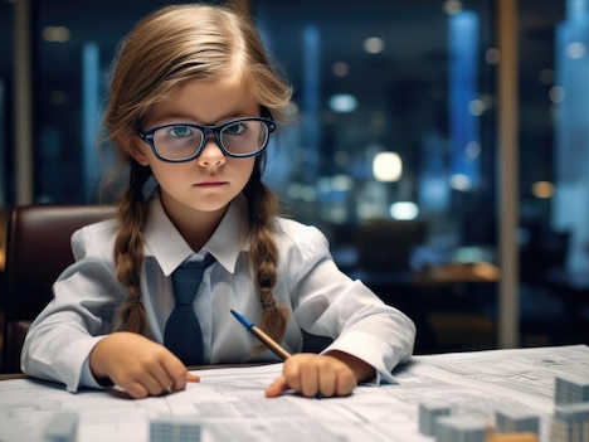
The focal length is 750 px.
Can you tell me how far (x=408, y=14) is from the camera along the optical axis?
4.52 meters

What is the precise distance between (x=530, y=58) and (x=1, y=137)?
2983 millimetres

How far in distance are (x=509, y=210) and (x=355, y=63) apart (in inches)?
50.6

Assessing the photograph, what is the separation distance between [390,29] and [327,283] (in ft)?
11.9

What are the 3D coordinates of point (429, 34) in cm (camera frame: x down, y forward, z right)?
(-114, 458, 83)

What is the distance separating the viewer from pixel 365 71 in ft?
15.1

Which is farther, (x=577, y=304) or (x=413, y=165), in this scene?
(x=413, y=165)

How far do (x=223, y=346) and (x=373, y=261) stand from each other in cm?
332

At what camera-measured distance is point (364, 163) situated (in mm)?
4711

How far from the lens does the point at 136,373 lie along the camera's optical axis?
78 cm

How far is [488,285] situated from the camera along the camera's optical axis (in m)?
4.38

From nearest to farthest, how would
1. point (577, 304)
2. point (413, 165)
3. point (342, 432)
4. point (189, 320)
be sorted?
point (342, 432)
point (189, 320)
point (577, 304)
point (413, 165)

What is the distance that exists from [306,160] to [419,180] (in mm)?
737

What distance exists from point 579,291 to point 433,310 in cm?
96

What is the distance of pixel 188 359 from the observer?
1.09 metres

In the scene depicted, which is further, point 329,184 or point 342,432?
point 329,184

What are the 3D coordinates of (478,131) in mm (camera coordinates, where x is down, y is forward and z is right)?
(-524, 4402, 1080)

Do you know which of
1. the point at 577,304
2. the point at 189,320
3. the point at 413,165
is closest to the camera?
the point at 189,320

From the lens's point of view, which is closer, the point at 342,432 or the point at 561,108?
the point at 342,432

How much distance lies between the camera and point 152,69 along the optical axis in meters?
1.07

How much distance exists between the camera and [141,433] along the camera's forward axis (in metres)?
0.63

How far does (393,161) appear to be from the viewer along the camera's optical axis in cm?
474

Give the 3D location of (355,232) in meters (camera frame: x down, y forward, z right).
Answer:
(0.07, 4.62, 0.38)
